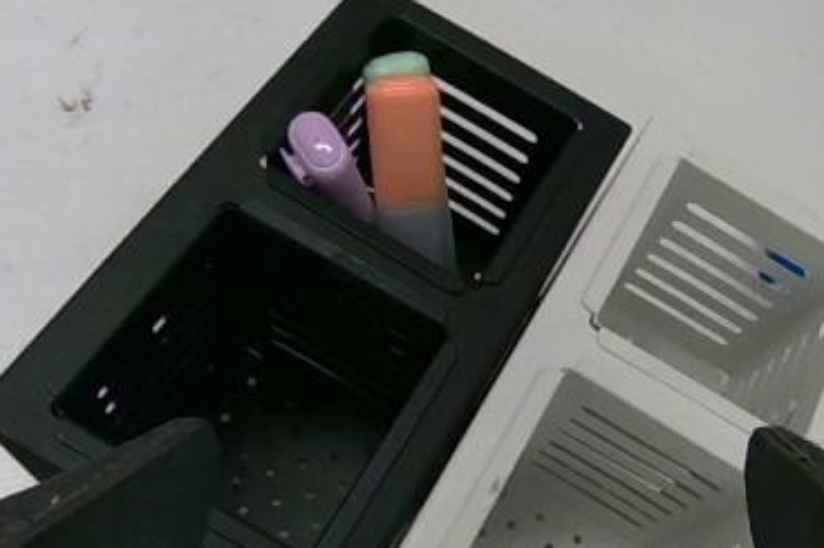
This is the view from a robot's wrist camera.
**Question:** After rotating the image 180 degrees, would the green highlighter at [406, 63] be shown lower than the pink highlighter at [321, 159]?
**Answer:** yes

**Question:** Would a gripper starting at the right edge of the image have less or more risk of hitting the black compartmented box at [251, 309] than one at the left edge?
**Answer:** less

